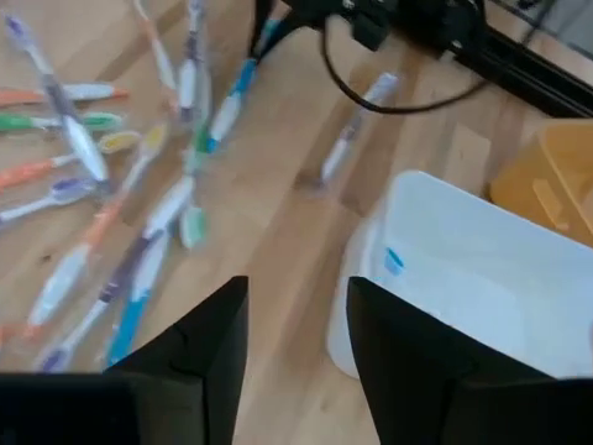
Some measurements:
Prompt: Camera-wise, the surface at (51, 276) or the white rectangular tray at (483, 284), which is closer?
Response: The surface at (51, 276)

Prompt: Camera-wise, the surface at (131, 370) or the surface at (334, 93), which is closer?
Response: The surface at (131, 370)

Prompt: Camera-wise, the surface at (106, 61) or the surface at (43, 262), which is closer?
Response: The surface at (43, 262)

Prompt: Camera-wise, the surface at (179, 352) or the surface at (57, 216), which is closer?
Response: The surface at (179, 352)

